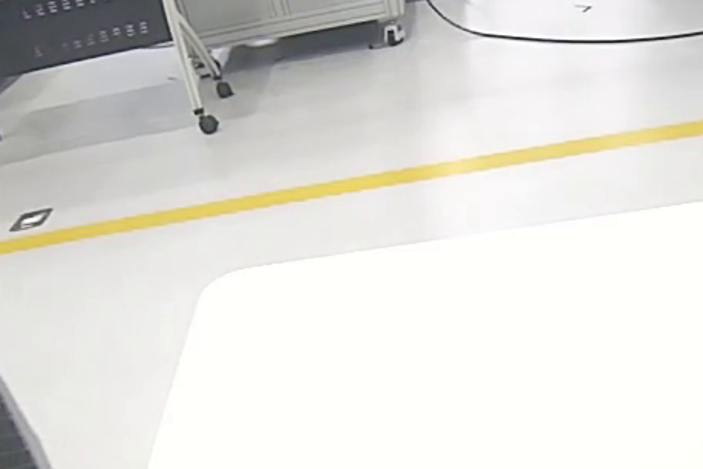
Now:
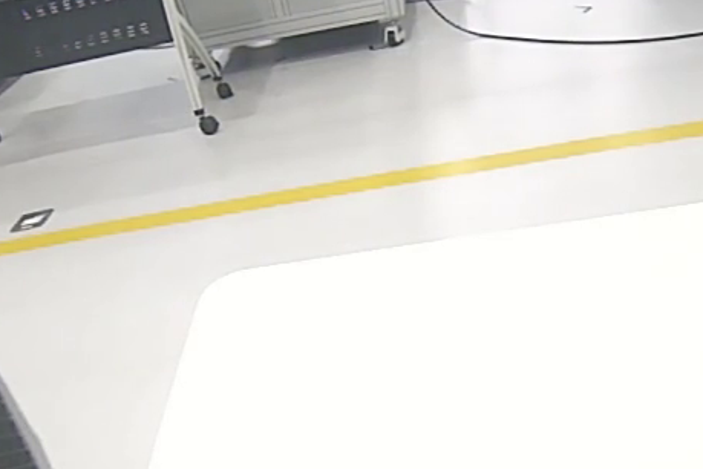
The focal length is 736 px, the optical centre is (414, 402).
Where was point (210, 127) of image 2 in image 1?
[210, 127]
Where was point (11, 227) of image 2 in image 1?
[10, 226]
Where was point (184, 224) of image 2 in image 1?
[184, 223]
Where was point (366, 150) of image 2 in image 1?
[366, 150]
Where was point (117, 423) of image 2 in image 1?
[116, 423]
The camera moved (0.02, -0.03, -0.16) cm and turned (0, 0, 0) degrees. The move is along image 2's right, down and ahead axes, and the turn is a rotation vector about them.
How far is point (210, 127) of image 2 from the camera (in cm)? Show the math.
In image 1: (210, 127)
Lens distortion: small
Corrected for the turn = (210, 127) rotated by (0, 0, 0) degrees = (210, 127)
Shift in x = 210 - 210 = 0 px, too small to triangulate
Estimated depth: about 237.4 cm
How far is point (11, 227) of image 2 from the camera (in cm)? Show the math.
In image 1: (10, 226)
Lens distortion: too large to triangulate
Estimated depth: about 212.5 cm
